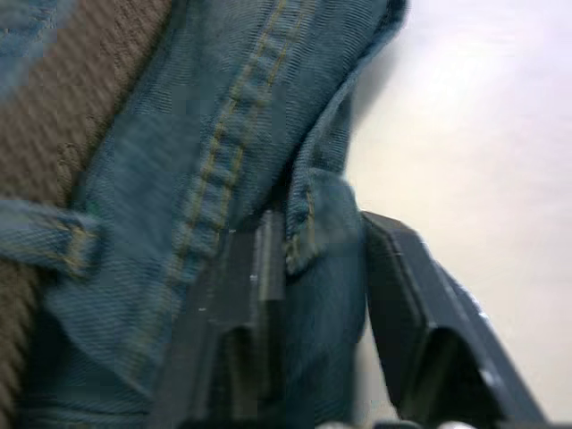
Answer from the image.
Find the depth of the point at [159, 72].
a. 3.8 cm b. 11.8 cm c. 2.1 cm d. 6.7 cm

b

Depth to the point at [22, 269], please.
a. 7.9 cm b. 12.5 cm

a

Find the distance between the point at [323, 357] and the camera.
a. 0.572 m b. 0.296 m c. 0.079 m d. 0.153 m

c

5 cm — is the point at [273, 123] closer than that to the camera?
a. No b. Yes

a

